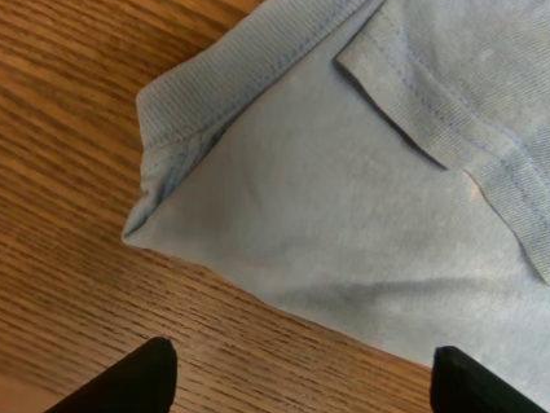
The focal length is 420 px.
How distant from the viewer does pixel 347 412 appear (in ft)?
0.45

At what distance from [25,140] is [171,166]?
43mm

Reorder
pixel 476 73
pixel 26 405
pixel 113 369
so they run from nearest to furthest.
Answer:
pixel 113 369
pixel 476 73
pixel 26 405

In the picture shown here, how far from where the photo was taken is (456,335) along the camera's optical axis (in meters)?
0.13

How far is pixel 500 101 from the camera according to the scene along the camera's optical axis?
0.397 ft

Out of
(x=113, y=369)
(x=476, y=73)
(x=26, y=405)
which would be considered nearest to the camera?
(x=113, y=369)

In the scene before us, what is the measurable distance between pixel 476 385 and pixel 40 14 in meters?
0.14

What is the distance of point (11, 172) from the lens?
0.13 metres

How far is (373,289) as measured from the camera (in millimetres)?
131

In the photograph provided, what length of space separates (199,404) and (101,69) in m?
0.11

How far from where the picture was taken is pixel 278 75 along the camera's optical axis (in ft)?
0.40

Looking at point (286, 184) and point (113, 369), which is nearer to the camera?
point (113, 369)

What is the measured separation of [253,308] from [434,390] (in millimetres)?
61

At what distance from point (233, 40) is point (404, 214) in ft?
0.24

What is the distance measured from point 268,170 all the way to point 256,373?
0.218 ft

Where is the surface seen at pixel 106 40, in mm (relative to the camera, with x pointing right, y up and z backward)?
(-48, 47, -124)

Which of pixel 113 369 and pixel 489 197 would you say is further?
pixel 489 197

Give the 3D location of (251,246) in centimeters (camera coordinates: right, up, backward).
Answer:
(-0.7, -1.2, -13.1)

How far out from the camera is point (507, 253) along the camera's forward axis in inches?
5.02

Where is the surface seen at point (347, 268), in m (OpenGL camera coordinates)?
(0.023, -0.020, -0.131)

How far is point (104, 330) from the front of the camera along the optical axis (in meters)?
0.14

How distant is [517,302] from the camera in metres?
0.13

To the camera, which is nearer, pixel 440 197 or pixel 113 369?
pixel 113 369
